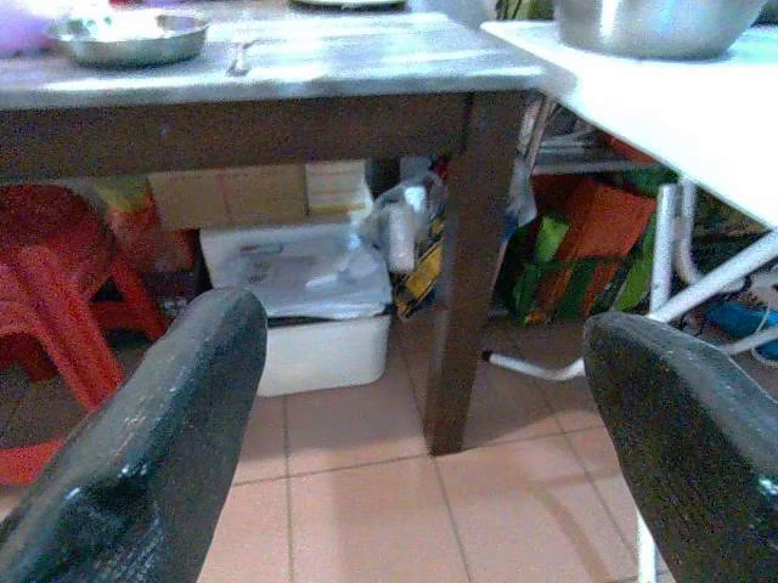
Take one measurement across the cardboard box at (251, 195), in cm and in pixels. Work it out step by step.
Actual size ≈ 30.5 cm
Edges: (156, 201), (305, 193)
Apparent size = sqrt((305 - 156)^2 + (201 - 193)^2) = 149 px
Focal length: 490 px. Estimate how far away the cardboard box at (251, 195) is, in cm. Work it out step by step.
Depth = focal length * actual size / apparent size = 490 * 30.5 / 149 = 100.3 cm
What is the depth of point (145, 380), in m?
0.07
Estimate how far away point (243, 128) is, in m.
0.50
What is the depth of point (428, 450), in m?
0.98
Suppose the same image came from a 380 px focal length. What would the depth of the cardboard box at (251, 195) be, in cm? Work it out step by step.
Depth = focal length * actual size / apparent size = 380 * 30.5 / 149 = 77.8 cm
